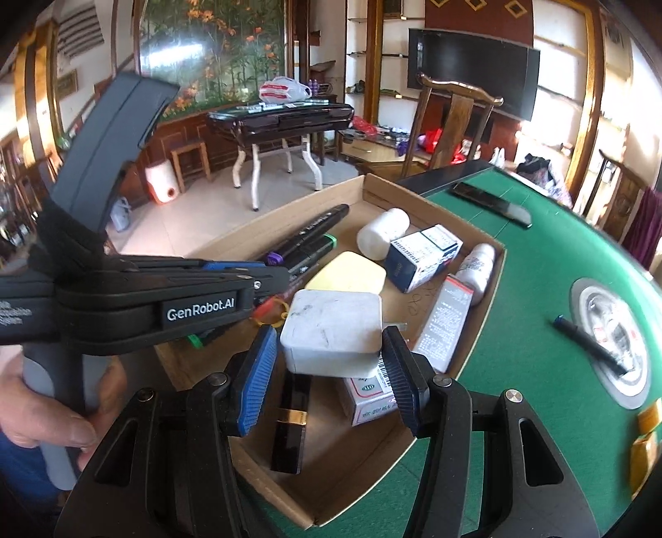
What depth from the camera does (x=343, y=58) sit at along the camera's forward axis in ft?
7.43

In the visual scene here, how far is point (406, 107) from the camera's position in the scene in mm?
2208

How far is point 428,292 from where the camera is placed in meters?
0.22

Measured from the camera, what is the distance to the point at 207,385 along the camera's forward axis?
71 millimetres

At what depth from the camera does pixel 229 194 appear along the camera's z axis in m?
2.08

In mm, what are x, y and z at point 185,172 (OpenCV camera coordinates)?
(-1479, -1014, 2220)

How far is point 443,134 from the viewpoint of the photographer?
0.81 m

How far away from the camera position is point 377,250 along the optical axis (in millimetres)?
235

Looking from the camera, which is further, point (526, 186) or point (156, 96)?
point (526, 186)

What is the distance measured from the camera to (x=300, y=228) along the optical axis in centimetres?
27.8

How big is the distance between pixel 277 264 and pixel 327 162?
2703mm

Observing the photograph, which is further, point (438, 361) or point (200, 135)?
point (200, 135)

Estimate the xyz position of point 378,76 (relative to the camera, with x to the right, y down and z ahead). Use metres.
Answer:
(0.552, -2.119, 2.160)

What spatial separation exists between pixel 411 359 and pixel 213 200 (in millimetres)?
2261

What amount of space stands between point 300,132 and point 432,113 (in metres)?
1.47

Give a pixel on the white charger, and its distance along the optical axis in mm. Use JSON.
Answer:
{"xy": [331, 327], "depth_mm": 119}

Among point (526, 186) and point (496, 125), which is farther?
point (496, 125)

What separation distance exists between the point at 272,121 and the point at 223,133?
1.369ft
